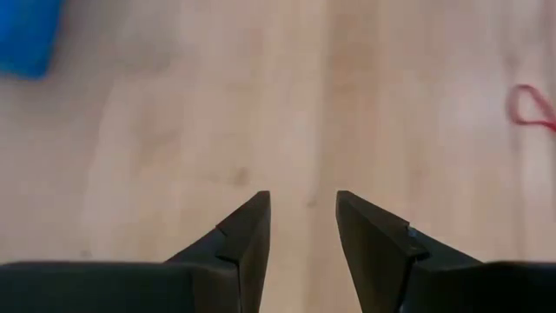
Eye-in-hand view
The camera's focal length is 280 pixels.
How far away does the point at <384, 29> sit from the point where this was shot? 23.8 centimeters
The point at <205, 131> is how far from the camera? 18.4 centimeters
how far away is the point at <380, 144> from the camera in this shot 21.6 centimeters
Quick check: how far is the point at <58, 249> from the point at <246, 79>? 15.1 centimeters
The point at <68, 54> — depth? 17.1 centimeters
